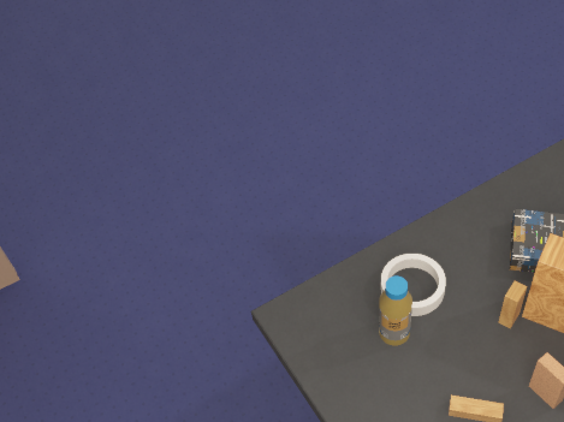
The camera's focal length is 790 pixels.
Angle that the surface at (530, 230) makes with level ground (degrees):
0°
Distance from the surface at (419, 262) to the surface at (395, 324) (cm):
14.6 cm
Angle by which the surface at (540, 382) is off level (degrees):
90°
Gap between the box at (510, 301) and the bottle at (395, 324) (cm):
12.9 cm
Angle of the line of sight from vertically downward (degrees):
39°
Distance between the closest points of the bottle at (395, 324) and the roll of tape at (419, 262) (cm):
0.9 cm
